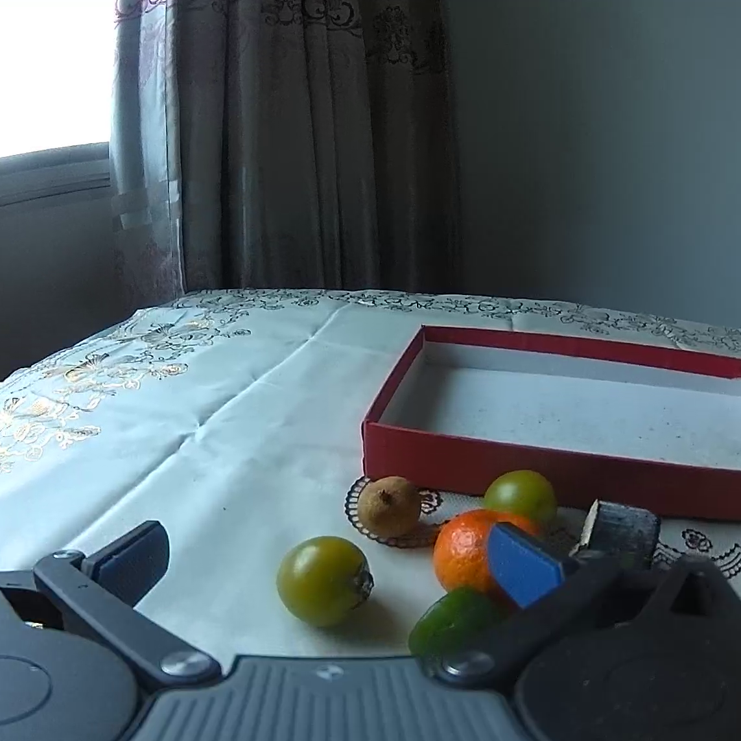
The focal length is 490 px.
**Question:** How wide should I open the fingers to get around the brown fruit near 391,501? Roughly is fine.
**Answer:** 0.03 m

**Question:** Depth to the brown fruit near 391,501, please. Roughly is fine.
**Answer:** 0.21 m

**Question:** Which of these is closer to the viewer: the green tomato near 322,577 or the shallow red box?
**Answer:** the green tomato

